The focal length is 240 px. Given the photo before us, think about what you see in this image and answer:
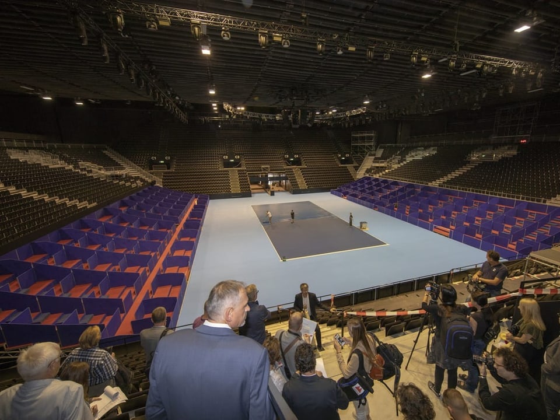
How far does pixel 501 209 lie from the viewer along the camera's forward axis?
1318 cm

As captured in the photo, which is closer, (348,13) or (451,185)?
(348,13)

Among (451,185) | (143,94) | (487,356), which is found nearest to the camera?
(487,356)

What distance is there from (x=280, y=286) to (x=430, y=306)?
211 inches

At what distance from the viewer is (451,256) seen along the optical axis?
9688mm

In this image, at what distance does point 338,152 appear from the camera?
3020 cm

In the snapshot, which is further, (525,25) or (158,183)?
(158,183)

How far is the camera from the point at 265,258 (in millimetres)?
9805

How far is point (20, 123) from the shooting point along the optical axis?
16516 millimetres

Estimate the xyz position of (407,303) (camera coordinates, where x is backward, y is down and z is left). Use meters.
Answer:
(-6.30, 2.40, -3.29)

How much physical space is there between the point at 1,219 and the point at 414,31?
13737mm

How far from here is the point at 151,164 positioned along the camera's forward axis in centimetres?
2348

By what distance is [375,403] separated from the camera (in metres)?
2.96

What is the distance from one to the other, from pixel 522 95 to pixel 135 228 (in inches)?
932

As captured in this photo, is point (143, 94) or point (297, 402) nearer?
point (297, 402)

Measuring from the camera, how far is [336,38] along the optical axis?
23.5 feet

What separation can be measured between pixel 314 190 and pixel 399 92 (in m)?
12.4

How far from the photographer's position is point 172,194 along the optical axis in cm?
1823

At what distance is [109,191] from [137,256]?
843 cm

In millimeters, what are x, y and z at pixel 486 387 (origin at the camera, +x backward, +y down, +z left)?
(-2256, 1636, -1911)

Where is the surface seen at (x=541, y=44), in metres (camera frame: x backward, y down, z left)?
(-7.90, -5.37, -8.46)

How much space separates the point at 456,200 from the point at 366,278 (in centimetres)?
1133

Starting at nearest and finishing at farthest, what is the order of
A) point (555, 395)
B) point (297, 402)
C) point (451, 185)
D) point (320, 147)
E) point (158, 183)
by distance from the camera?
point (297, 402)
point (555, 395)
point (451, 185)
point (158, 183)
point (320, 147)
